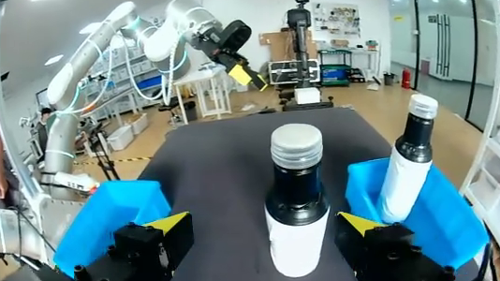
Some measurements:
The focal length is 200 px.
If the bottle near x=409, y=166 were picked up and set down at the grey cap near x=297, y=143, it would have traveled across the image to the left.
Camera depth of the bottle relative to the grey cap near x=297, y=143: farther.
